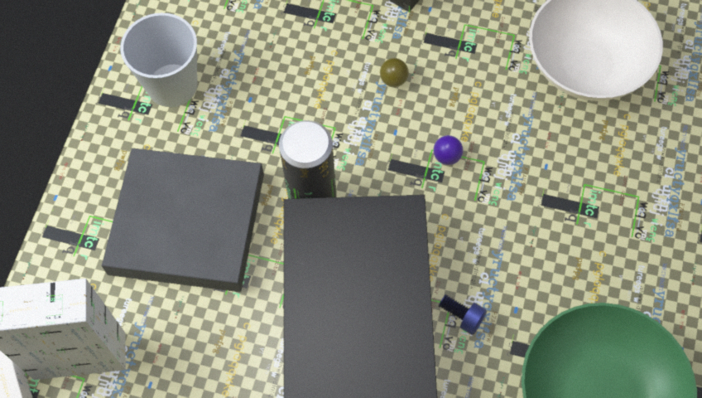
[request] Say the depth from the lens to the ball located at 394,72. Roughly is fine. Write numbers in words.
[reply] one hundred seventeen centimetres
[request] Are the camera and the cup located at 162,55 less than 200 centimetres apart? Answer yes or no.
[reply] yes
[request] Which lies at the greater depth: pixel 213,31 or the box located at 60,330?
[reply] pixel 213,31
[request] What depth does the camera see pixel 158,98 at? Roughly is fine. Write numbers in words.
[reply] one hundred seventeen centimetres
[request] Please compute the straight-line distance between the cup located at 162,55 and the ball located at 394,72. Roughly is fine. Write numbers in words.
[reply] twenty-seven centimetres
